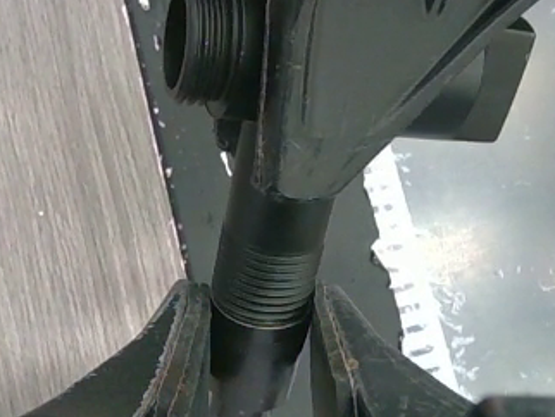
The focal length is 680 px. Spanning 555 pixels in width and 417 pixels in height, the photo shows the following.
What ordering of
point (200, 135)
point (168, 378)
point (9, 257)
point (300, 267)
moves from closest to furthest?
point (168, 378)
point (300, 267)
point (9, 257)
point (200, 135)

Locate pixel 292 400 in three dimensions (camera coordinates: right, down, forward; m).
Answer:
(0.007, 0.089, 0.313)

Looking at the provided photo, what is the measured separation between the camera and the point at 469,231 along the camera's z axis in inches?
14.94

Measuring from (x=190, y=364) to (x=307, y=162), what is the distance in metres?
0.035

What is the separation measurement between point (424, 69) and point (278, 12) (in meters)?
0.025

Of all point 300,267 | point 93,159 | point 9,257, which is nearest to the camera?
point 300,267

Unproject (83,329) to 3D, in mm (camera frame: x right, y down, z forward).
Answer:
(-82, 52, 286)

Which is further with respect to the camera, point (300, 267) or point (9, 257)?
point (9, 257)

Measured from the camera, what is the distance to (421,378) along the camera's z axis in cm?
9.0

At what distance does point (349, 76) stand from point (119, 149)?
230mm

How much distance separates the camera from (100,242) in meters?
0.299

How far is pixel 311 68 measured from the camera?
0.313 feet

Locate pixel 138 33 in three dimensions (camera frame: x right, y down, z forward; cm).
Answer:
(-6.8, -8.6, 33.2)

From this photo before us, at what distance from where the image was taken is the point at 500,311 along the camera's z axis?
14.70 inches

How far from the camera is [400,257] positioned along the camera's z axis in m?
0.356

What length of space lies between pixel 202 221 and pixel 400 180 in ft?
0.379

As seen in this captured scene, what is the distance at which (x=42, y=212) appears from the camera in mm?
292

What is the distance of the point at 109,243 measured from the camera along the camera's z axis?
300 millimetres

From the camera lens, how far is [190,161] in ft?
1.066

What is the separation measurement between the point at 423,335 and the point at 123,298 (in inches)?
6.08

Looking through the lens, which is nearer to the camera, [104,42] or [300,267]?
[300,267]

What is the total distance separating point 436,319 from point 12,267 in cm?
21.0

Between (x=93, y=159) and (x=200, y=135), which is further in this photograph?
(x=200, y=135)
